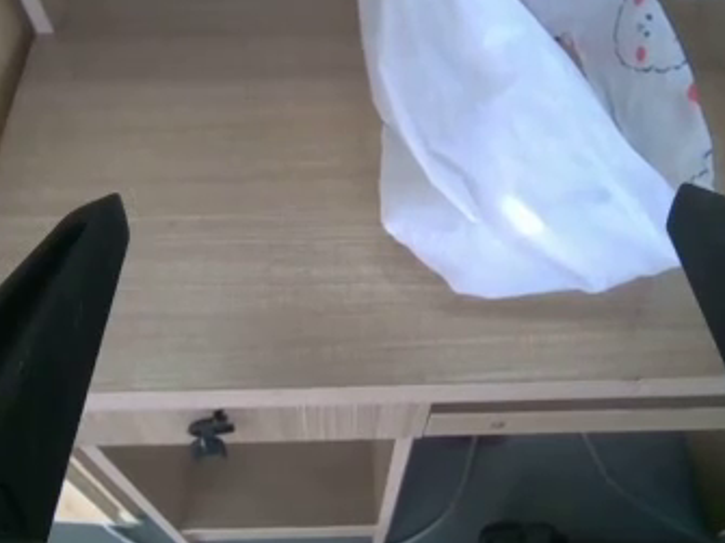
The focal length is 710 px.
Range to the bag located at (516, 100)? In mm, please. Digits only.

399

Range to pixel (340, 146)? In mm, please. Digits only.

512

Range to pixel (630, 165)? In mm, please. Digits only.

400

